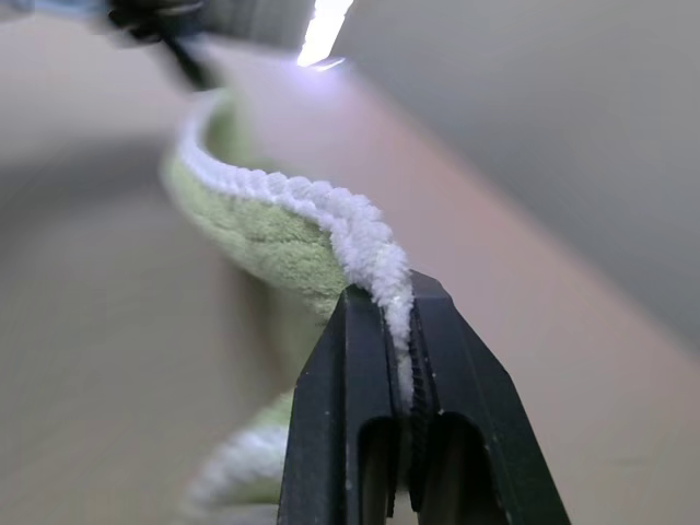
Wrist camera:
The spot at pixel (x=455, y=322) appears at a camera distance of 7 centimeters.
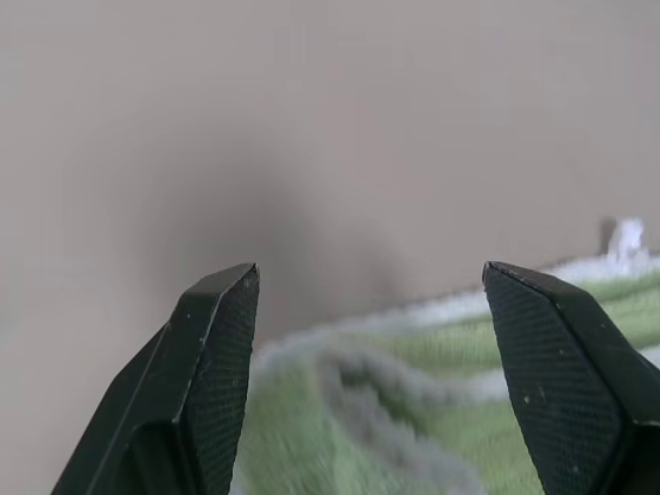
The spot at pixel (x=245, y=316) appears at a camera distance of 9 centimeters.
